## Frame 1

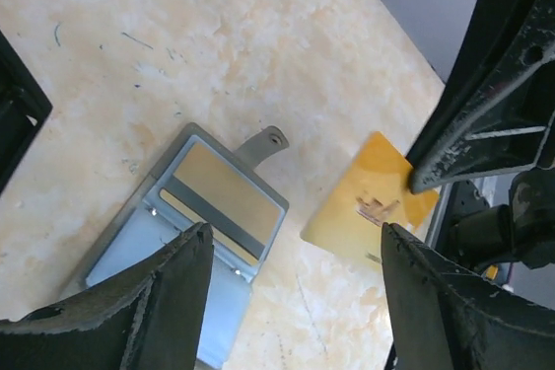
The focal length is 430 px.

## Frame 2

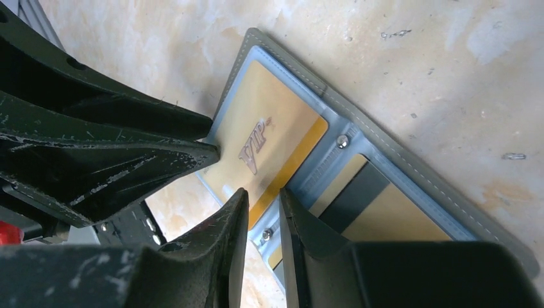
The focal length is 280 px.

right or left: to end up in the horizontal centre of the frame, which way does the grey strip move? Left
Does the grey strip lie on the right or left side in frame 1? Left
